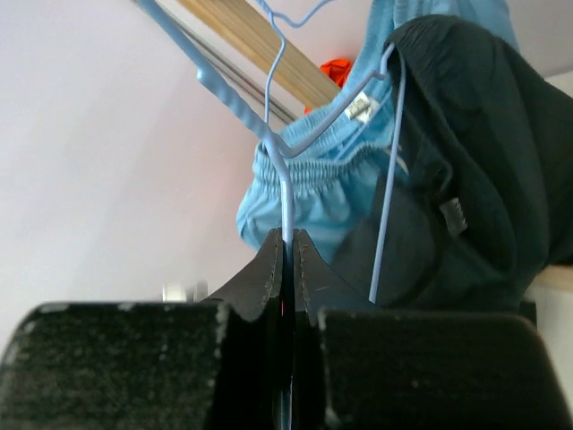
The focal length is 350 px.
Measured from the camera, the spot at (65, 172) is 0.718 meters away.
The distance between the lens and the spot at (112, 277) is 0.758 meters.
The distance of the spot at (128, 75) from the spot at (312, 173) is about 0.635 meters.
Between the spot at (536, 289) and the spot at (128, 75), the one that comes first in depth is the spot at (536, 289).
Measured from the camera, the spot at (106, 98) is 0.777 meters away.
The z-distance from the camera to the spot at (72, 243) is 0.716 meters.
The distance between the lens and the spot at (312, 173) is 0.394 meters.
